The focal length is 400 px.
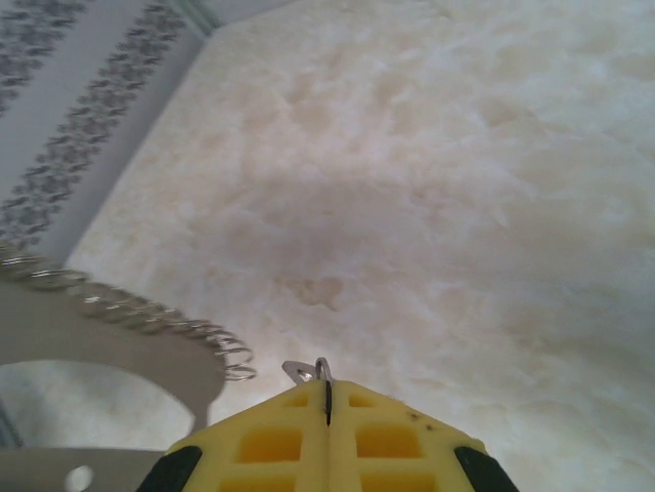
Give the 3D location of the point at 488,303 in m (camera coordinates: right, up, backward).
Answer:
(0.100, -0.033, -0.250)

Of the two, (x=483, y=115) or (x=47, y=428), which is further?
(x=47, y=428)

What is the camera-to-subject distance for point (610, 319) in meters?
0.211

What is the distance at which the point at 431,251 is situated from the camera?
0.948 ft

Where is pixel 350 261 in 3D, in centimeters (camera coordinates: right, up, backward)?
(1.8, -0.9, -32.5)

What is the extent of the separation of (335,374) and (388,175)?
170 millimetres

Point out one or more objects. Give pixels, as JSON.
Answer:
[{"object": "key", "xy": [304, 368]}, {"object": "chain", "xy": [153, 314]}]

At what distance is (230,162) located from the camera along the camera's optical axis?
19.78 inches

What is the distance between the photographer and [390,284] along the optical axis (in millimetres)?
295

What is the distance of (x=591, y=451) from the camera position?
191mm

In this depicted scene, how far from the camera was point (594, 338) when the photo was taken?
21.1 centimetres

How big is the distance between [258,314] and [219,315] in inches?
1.96

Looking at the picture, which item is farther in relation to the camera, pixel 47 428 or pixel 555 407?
pixel 47 428

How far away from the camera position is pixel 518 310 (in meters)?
0.238

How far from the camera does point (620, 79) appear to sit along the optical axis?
27.1 cm

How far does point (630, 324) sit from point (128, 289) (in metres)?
0.495

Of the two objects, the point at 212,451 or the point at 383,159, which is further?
the point at 383,159

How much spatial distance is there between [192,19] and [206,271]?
1.991ft
